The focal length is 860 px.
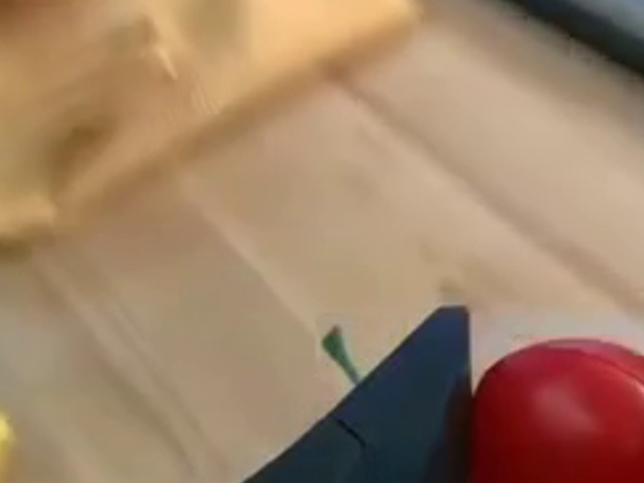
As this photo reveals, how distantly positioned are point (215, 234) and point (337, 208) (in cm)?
5.3

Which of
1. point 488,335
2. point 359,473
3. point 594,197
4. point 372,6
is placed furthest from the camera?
point 372,6

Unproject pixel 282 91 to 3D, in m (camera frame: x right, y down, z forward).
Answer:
(-0.017, -0.073, 0.428)

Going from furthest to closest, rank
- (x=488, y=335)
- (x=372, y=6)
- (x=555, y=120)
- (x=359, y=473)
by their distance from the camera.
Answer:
(x=372, y=6)
(x=555, y=120)
(x=488, y=335)
(x=359, y=473)

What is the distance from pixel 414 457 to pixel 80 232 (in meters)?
0.353

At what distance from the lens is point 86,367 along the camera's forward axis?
1.158 feet

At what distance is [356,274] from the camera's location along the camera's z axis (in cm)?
35.2

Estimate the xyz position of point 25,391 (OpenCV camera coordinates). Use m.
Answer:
(-0.107, 0.055, 0.352)

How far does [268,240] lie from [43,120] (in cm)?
10.8

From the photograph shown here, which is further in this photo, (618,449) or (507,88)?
(507,88)

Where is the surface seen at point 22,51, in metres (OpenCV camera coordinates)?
(-0.142, -0.093, 0.452)

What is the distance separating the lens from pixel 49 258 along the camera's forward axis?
39.6 cm

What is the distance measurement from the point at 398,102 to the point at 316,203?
0.235ft

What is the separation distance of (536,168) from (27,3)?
283 millimetres

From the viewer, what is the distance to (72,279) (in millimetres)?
385

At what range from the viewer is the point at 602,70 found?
1.321 feet

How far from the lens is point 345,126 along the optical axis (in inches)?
16.34

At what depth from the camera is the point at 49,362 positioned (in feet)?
1.175

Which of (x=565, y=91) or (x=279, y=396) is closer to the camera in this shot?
(x=279, y=396)

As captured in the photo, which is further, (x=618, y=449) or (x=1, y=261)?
(x=1, y=261)

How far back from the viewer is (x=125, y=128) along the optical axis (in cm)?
40.1

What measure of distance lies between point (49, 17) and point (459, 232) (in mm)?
263

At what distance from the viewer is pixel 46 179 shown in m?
0.395
